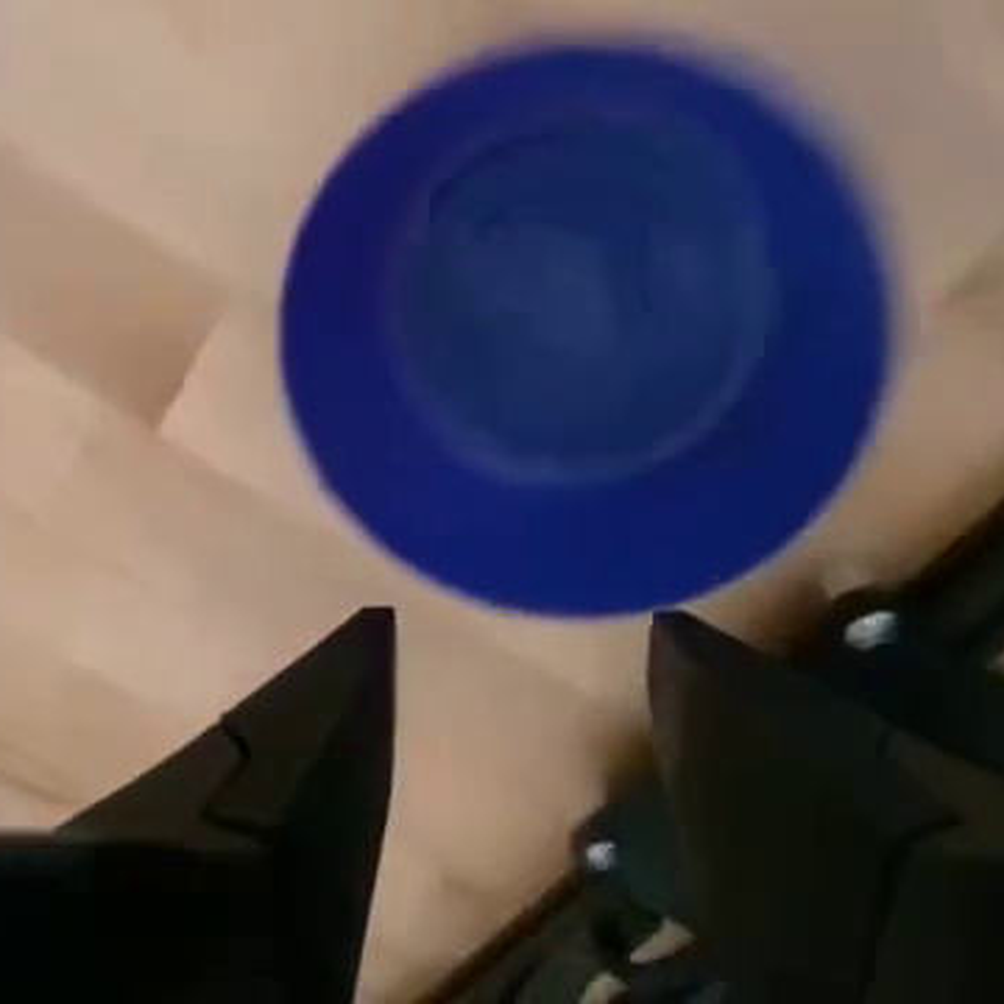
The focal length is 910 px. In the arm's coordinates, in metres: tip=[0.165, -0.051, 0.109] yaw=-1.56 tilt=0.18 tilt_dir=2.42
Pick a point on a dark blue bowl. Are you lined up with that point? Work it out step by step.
Dark blue bowl: at (584, 283)
Spot straight below the gripper: (554, 342)
Offset right in the picture ≈ 0.006 m
Offset up in the picture ≈ 0.014 m
Picture right, in the arm's axes = (cos(yaw), sin(yaw)) = (cos(-1.56), sin(-1.56)) = (0.011, -1.000)
Picture up, in the arm's axes = (-sin(yaw), cos(yaw)) = (1.000, 0.011)
Move = offset right · picture right + offset up · picture up = 0.006 · (0.011, -1.000) + 0.014 · (1.000, 0.011) = (0.014, -0.006) m
Goal = tip + move = (0.165, -0.051) + (0.014, -0.006) = (0.179, -0.057) m
Length of the move = √(0.014² + (-0.006)²) = 0.015 m
Lined up (within 0.02 m)? 0.015 < 0.02, so yes
